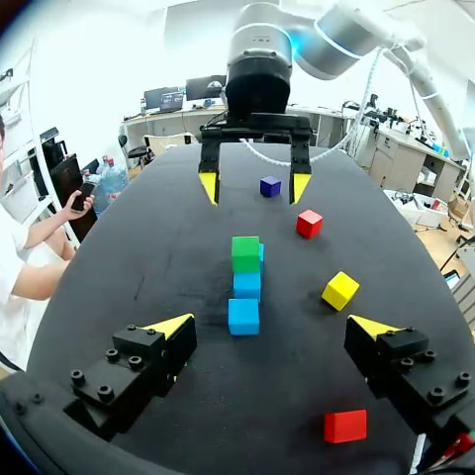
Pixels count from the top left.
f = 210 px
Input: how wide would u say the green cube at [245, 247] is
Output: around 30 millimeters
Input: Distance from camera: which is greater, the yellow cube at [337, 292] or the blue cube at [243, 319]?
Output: the yellow cube
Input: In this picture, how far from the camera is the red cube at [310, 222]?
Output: around 318 millimeters
